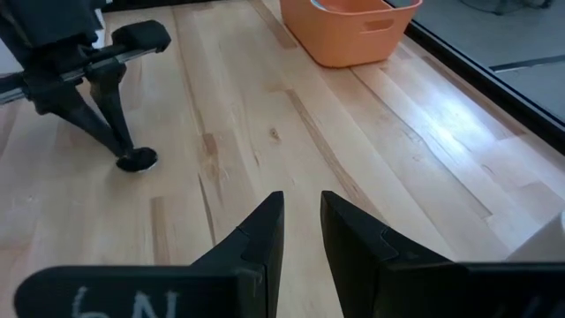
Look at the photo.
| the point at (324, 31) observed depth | 34.8 cm |
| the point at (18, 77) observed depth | 23.1 cm |
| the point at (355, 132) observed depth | 30.8 cm |
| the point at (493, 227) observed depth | 23.7 cm |
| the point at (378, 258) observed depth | 6.2 cm |
